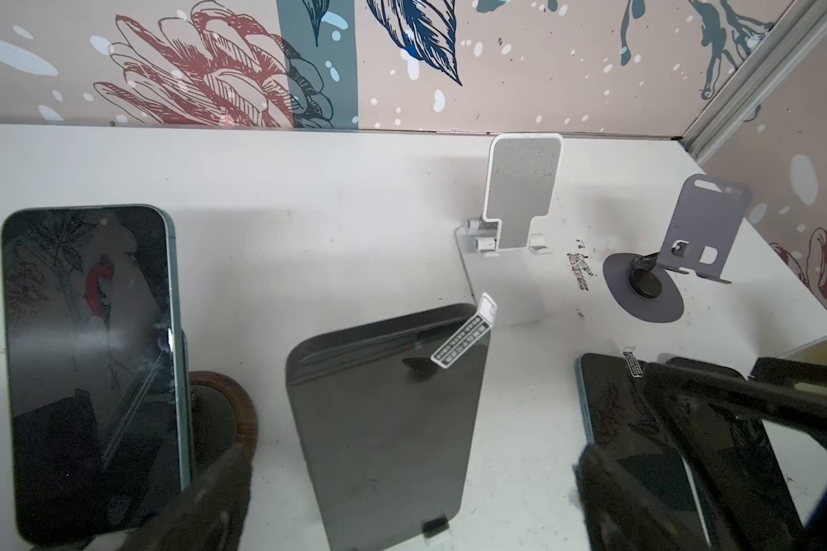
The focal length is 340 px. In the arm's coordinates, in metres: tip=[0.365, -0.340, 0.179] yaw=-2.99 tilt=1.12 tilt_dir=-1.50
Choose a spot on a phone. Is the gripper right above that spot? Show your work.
Phone: at (93, 333)
Going straight down, the gripper lands at: (383, 491)
Offset right in the image ≈ -0.141 m
Offset up in the image ≈ 0.059 m
Image right, in the arm's axes = (cos(yaw), sin(yaw)) = (cos(-2.99), sin(-2.99)) = (-0.989, -0.151)
Image up, in the arm's axes = (-sin(yaw), cos(yaw)) = (0.151, -0.989)
Move = offset right × image right + offset up × image up = -0.141 × (-0.989, -0.151) + 0.059 × (0.151, -0.989) = (0.148, -0.037) m
Goal = tip + move = (0.365, -0.340) + (0.148, -0.037) = (0.513, -0.377) m
Distance to move = √(0.148² + (-0.037)²) = 0.153 m
Lined up (within 0.02 m)? 0.153 ≥ 0.02, so no
